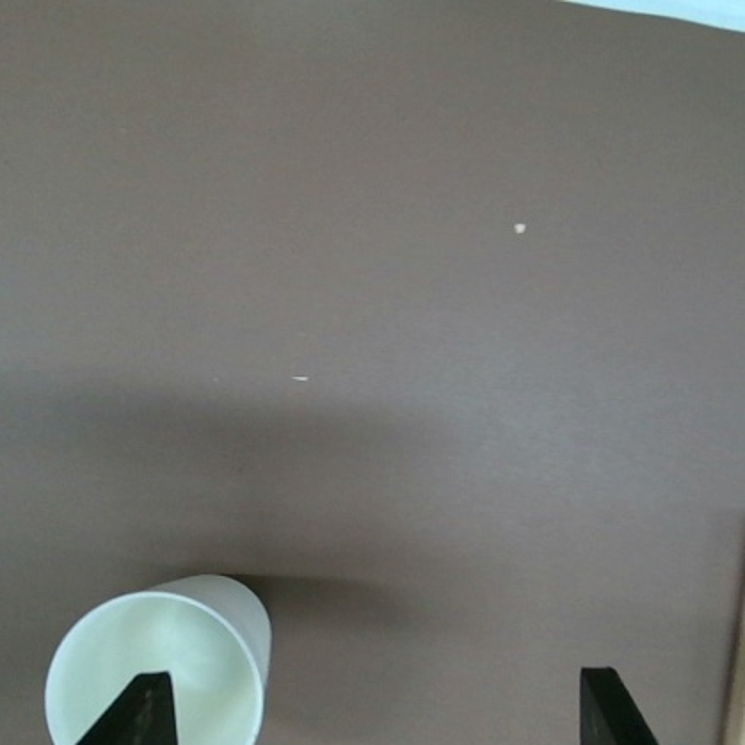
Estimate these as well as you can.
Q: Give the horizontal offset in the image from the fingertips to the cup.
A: left: 90 mm
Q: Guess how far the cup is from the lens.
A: 319 mm
